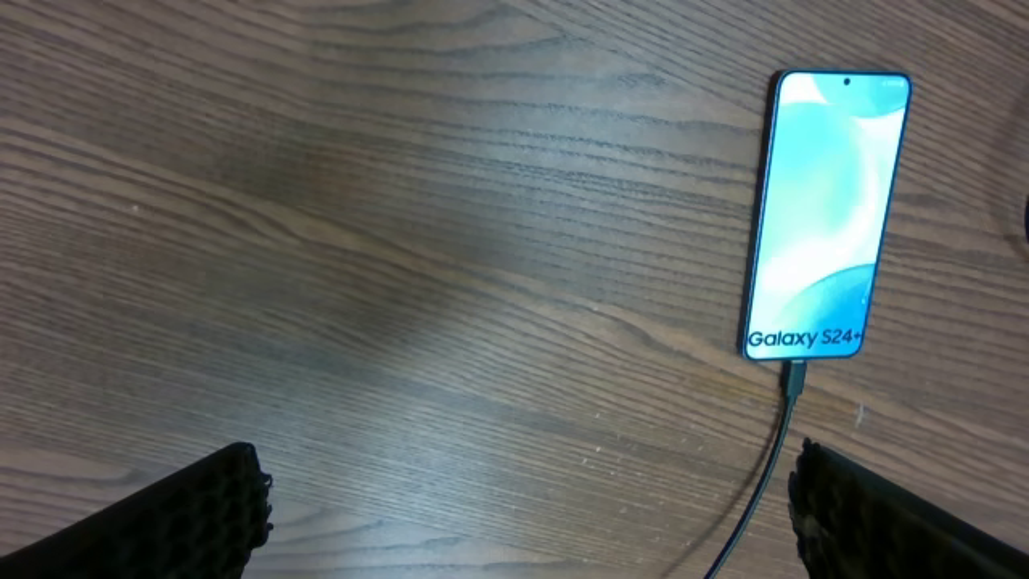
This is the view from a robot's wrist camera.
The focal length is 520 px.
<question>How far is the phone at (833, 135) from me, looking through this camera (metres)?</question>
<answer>0.272</answer>
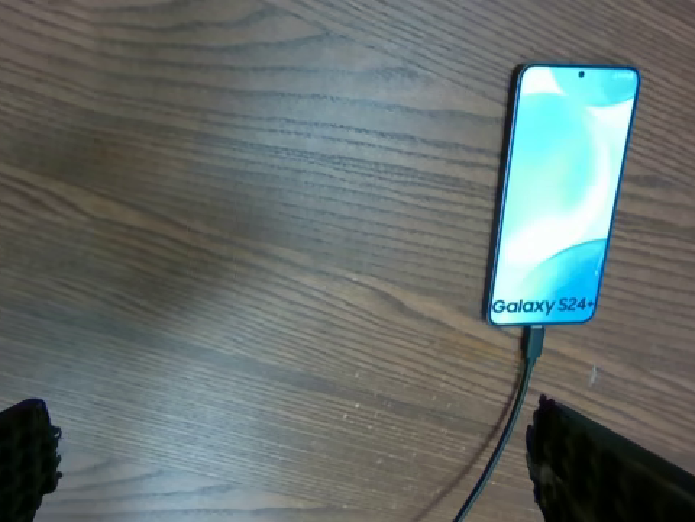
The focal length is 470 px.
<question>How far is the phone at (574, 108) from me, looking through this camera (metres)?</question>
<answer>0.270</answer>
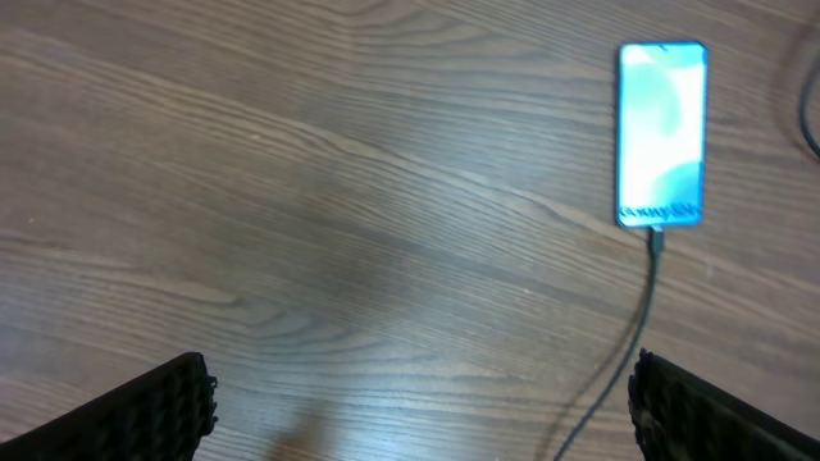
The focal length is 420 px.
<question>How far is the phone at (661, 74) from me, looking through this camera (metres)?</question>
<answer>0.355</answer>
